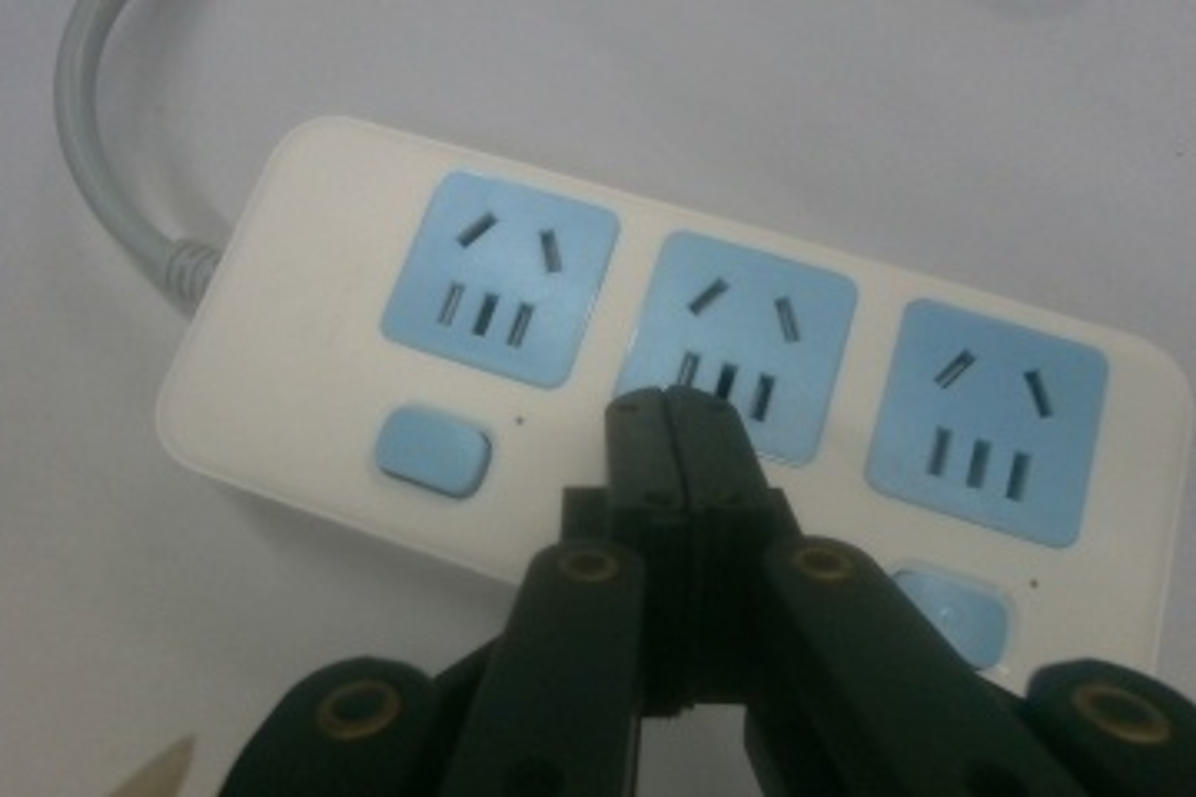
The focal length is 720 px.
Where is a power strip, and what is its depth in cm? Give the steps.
Location: (456, 290)
Edge pixels: (212, 289), (1170, 551)
Size in pixels = √((1170 - 212)² + (551 - 289)²) = 993 px
Physical size ≈ 16.4 cm
Distance = focal length · physical size / size in pixels = 720 · 16.4 / 993 = 11.9 cm
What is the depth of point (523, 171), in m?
0.13
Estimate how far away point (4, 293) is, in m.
0.16
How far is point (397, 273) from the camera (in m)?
0.13
